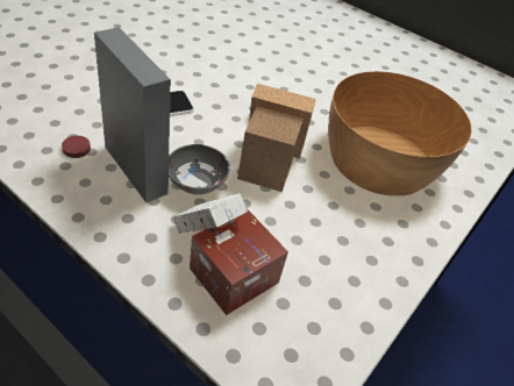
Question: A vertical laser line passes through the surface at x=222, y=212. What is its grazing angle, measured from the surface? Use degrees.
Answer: 50 degrees

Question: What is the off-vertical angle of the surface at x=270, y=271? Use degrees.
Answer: 0 degrees

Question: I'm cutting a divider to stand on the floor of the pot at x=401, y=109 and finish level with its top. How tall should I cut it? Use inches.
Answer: 4.5 inches

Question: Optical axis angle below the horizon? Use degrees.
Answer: 45 degrees

